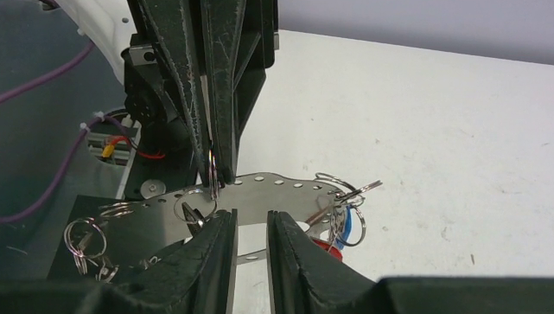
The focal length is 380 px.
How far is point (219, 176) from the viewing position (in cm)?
15.1

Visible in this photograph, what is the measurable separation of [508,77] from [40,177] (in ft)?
2.452

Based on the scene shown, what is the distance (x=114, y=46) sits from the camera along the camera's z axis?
1.247ft

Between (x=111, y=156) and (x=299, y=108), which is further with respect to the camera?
(x=299, y=108)

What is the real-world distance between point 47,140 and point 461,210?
54.6cm

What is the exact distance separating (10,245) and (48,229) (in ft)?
0.131

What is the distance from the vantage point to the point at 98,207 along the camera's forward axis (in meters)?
0.424

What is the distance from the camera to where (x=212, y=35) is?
144 millimetres

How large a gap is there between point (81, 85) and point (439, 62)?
58.5 centimetres

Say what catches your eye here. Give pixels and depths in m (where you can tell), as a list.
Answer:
- blue key [347, 226]
- red key [324, 250]
- perforated metal strip [277, 188]: 0.166 m
- keyring [212, 171]
- black key [193, 217]

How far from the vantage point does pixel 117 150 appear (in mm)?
469

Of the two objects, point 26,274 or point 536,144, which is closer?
point 26,274

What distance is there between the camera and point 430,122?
0.585m

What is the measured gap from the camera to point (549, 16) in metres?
0.656

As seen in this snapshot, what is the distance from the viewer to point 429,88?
629mm

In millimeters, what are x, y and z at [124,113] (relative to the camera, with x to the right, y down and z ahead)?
(-211, -59, 509)

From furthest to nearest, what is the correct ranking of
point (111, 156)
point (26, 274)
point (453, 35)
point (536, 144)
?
point (453, 35), point (536, 144), point (111, 156), point (26, 274)

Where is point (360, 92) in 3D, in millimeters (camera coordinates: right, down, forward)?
(131, -101, 602)
